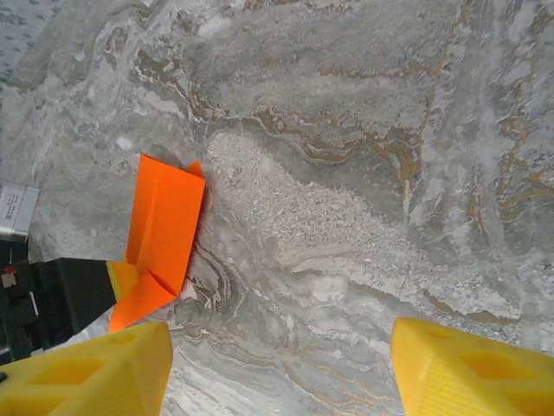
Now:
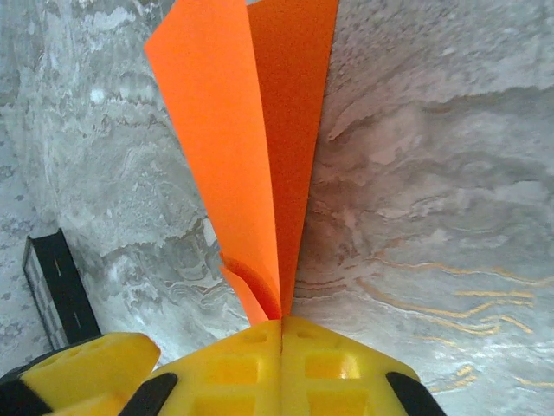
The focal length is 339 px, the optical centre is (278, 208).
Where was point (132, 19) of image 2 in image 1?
[181, 116]
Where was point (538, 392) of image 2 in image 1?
out of view
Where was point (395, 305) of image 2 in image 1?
[302, 386]
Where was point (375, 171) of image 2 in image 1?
[314, 302]
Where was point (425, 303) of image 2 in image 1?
[319, 390]
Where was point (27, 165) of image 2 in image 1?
[12, 147]
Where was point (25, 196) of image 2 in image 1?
out of view
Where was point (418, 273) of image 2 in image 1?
[321, 371]
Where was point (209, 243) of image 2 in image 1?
[183, 297]
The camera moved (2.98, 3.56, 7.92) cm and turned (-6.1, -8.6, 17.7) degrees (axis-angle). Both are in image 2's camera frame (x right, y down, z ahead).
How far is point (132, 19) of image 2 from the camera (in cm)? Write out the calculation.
Same point in image 1: (181, 116)
Lens distortion: small
Without the rotation = (181, 116) rotated by (6.1, 8.6, -17.7) degrees = (203, 107)
Parallax in y = 107 − 19 = 88 px
Pixels from centre = 107 − 208 = -101 px
Depth = (focal length × move down − pixels from centre × move ahead) ÷ parallax = (339 × 3.56 − (-101) × 7.92) ÷ 88 = (1206.84 − (-799.92)) ÷ 88 = 2006.76 ÷ 88 = 22.8 cm
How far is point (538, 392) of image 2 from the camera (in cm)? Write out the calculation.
Same point in image 1: out of view, so can't triangulate
Depth ≈ 10.6 cm
